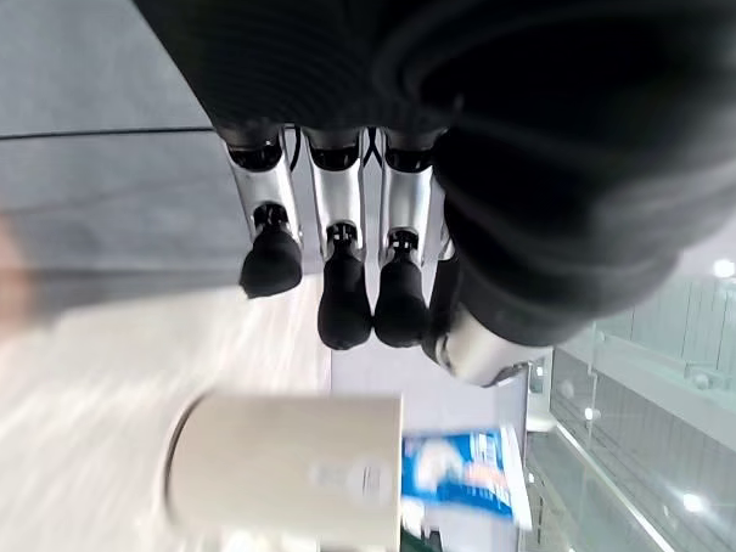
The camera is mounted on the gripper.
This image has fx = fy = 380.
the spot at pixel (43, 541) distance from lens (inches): 5
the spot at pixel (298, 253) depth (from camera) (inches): 5
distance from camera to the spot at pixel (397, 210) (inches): 5
